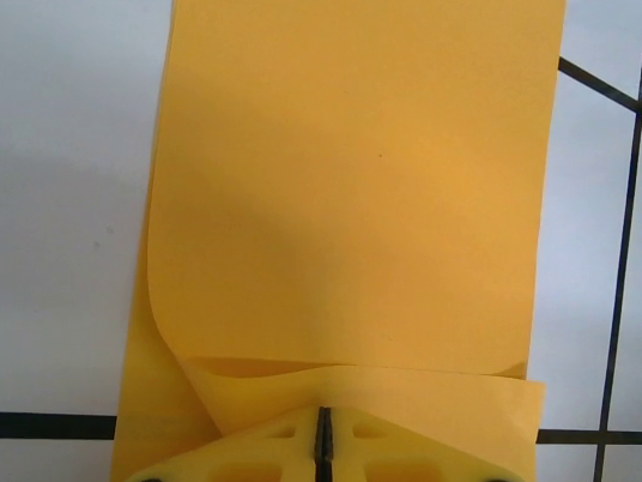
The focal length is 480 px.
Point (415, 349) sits 0.11 m from the camera.
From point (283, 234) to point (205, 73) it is 0.03 m.
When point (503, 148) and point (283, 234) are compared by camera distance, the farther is point (503, 148).
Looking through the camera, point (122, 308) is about 0.08 m away.
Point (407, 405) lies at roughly 0.10 m from the camera.
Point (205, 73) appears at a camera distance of 0.09 m.
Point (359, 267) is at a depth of 0.10 m.
